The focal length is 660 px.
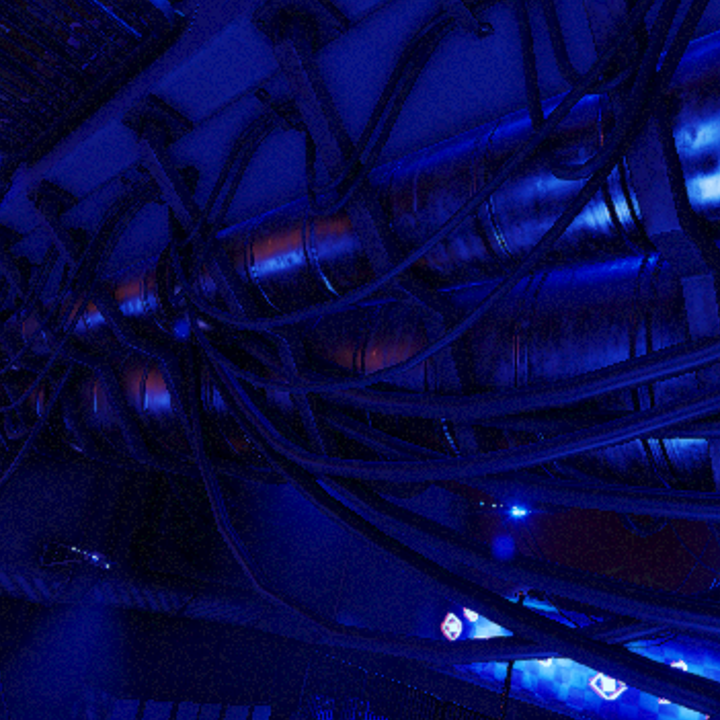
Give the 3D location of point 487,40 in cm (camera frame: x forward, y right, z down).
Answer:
(360, 64, -162)

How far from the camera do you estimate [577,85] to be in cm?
255

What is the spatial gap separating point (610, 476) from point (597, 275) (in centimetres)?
123

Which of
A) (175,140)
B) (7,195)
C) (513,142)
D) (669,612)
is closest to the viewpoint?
(669,612)

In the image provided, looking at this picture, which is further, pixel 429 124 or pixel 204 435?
pixel 204 435

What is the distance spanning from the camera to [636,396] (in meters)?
3.71

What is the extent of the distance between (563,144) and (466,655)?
264 centimetres

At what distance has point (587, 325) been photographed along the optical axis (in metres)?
3.92

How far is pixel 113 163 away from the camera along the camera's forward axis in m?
5.30

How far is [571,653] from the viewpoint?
3.11 metres

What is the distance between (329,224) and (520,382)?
157 cm

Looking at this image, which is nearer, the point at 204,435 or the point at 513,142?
the point at 513,142

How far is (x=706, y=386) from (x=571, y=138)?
134 cm

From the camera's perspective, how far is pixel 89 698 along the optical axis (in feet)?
52.1

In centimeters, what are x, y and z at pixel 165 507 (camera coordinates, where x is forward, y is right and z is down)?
(1662, -513, 391)

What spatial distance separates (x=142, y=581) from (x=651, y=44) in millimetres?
17485

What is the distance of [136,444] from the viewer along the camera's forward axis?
7.85m

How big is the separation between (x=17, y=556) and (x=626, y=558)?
17.7 m

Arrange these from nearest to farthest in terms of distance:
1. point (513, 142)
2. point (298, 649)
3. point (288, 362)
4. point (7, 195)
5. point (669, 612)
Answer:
point (669, 612) → point (513, 142) → point (288, 362) → point (7, 195) → point (298, 649)

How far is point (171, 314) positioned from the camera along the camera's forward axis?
5768 mm

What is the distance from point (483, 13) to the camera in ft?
11.3

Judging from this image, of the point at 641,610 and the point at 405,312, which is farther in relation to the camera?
the point at 405,312

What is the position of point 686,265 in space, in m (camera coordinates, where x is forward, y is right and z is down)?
(3.09, 1.45, -0.40)
